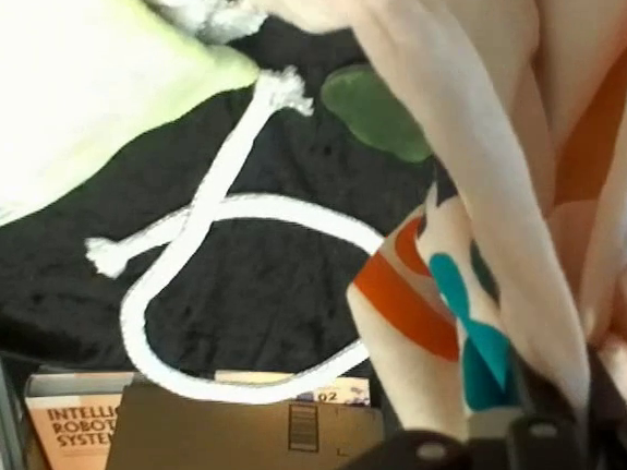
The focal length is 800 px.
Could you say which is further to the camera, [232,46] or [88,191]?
[88,191]

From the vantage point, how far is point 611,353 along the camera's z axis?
0.521 ft

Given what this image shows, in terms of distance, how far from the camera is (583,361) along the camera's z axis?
0.467 ft

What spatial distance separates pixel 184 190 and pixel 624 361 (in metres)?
0.334

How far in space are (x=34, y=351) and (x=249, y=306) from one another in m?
0.137

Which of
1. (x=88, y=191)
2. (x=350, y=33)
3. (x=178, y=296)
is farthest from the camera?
(x=178, y=296)

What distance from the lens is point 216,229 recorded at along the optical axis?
47.4 cm

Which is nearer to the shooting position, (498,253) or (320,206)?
(498,253)

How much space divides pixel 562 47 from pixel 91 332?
0.403 metres

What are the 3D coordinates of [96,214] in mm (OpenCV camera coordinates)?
(-120, -11, 469)

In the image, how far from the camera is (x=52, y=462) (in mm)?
1139

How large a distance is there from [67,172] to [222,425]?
67.7 centimetres

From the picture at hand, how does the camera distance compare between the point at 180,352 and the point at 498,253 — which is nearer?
the point at 498,253

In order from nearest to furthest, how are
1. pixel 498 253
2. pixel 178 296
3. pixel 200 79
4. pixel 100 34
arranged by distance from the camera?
pixel 498 253, pixel 100 34, pixel 200 79, pixel 178 296

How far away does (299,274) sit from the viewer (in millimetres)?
493

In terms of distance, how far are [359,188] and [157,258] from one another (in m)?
0.127

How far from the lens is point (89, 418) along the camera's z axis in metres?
1.078

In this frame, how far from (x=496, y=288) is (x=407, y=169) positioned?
0.298 meters

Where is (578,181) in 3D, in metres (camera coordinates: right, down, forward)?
(0.063, -0.013, 0.185)

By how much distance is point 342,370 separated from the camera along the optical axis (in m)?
0.533

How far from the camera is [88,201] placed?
0.464 meters

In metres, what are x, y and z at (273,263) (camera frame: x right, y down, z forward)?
(-0.023, 0.018, 0.489)

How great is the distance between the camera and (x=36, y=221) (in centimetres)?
47.3
